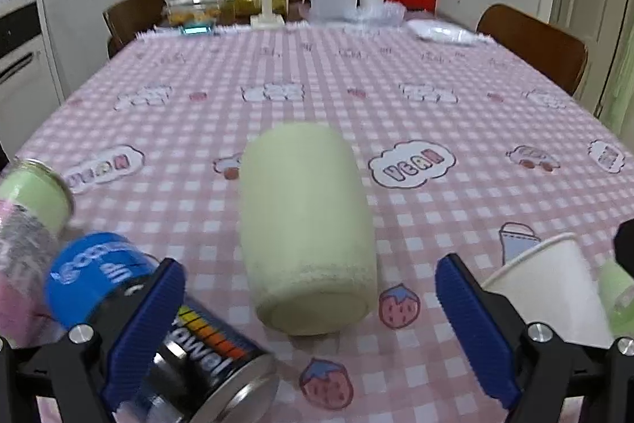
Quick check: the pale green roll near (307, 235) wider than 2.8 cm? Yes.
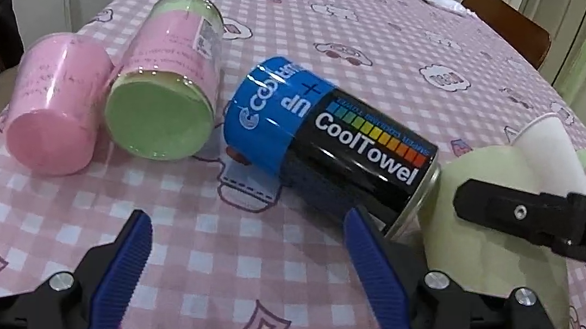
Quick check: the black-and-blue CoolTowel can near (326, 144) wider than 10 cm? No.
